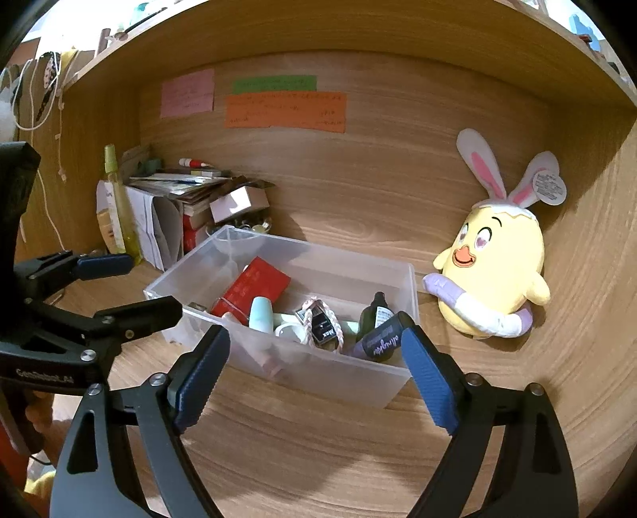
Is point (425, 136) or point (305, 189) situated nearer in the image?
point (425, 136)

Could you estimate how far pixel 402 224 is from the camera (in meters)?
0.374

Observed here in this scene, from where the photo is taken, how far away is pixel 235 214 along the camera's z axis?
366 mm

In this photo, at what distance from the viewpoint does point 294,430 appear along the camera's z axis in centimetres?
18.2

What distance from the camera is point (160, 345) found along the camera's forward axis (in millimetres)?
240

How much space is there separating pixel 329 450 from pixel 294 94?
44.9cm

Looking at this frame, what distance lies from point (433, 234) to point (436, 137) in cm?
15.6

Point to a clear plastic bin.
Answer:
[319,247]

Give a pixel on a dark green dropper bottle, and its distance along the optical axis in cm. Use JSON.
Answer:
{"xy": [376, 315], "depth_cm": 25.6}

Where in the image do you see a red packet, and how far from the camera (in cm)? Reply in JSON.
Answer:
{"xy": [251, 289], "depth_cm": 29.2}

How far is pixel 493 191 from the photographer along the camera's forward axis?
265 millimetres

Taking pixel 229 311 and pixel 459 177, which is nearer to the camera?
pixel 229 311

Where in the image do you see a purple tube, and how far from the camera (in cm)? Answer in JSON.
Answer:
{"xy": [378, 343], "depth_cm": 19.6}

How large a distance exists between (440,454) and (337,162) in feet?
1.303

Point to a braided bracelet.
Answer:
(308, 326)

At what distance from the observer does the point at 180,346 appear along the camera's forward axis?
0.245 meters

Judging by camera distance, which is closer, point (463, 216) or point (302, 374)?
point (302, 374)

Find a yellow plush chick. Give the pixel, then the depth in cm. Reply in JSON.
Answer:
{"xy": [493, 271], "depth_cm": 21.9}

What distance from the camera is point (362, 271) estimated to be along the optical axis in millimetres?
311

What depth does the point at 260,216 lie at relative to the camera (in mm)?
411

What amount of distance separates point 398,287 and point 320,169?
215 mm

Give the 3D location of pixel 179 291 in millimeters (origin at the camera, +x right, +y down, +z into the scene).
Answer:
(-153, 30, 250)

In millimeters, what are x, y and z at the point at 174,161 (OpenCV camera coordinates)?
(-295, -218, 428)
